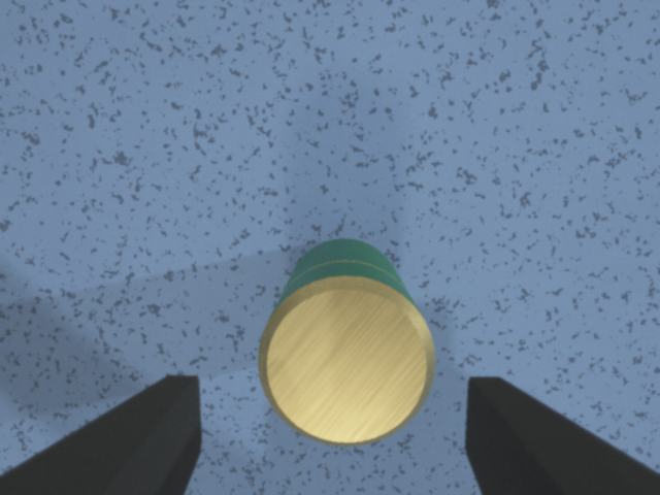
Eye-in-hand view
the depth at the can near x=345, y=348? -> Around 18.6 cm.
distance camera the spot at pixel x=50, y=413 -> Around 32.2 cm.
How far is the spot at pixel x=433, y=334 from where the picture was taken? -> Around 31.0 cm.
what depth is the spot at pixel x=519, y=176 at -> Around 29.6 cm.
